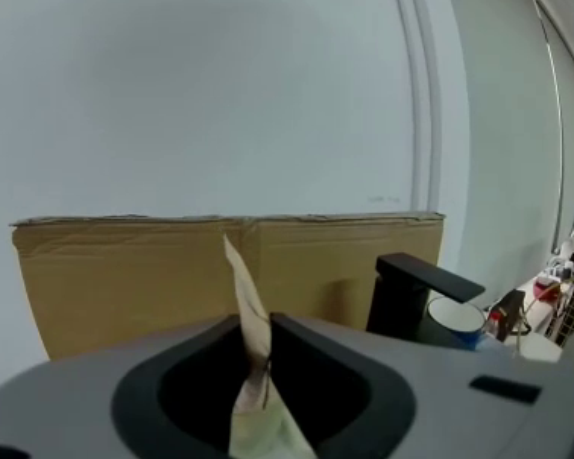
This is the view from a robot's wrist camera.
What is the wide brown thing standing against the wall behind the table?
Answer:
It is a piece of cardboard, possibly the side of a box.
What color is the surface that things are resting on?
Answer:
Grey
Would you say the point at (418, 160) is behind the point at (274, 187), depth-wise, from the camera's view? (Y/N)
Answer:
Y
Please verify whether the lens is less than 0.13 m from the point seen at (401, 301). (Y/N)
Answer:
N
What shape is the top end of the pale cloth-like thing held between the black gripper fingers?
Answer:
A narrow, tapering point
